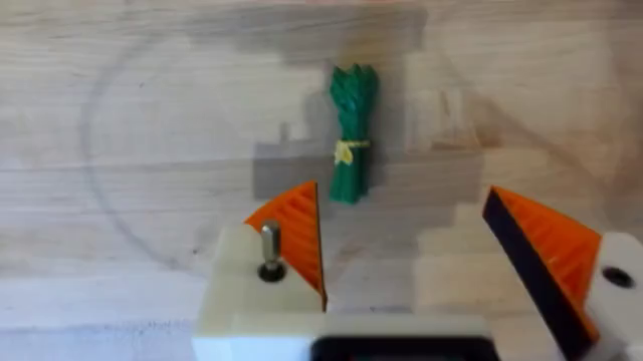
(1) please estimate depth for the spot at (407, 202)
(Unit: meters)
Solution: It's about 0.299m away.
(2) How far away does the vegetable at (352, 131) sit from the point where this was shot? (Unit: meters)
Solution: I'd say 0.260m.
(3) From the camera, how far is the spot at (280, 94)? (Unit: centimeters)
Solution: The depth is 27.2cm.
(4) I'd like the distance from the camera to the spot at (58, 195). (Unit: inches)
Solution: Roughly 11.2in from the viewpoint.
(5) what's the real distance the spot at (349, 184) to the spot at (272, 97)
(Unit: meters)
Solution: Close to 0.086m.
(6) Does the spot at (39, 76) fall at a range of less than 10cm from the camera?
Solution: No
